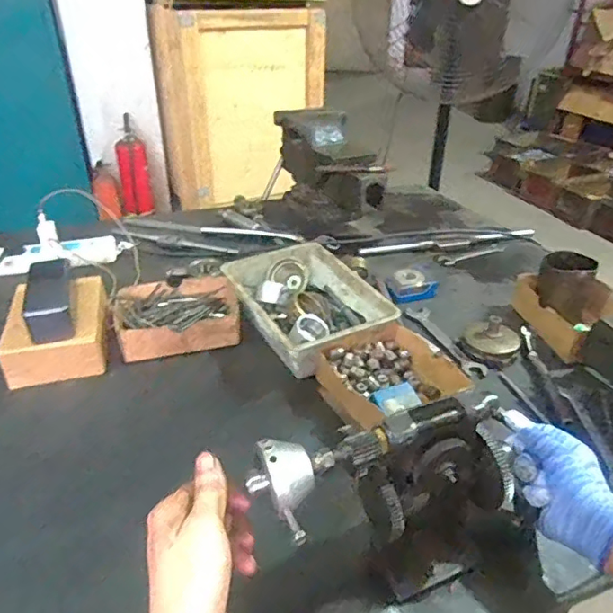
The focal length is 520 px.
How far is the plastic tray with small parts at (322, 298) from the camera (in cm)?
78.0
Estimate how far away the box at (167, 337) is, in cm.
77.8
